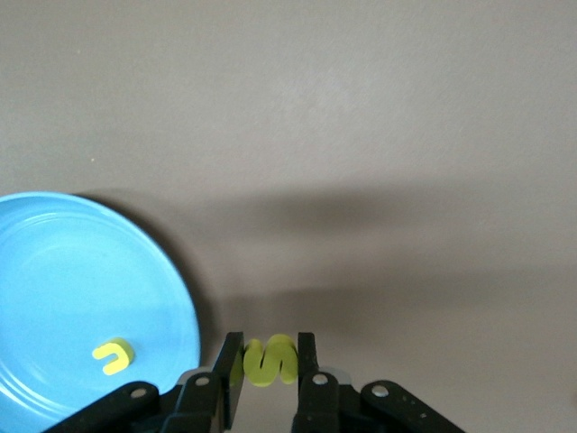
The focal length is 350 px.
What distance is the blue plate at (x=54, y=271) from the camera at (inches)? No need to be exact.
The blue plate at (x=54, y=271) sits about 10 inches away.
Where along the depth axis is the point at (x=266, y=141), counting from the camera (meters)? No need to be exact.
0.23 meters from the camera.
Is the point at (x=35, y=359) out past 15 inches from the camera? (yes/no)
No.
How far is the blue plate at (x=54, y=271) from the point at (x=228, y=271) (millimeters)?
128 millimeters or so.
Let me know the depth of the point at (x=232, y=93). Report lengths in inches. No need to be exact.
Maybe 9 inches.
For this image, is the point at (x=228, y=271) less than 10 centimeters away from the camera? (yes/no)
No.
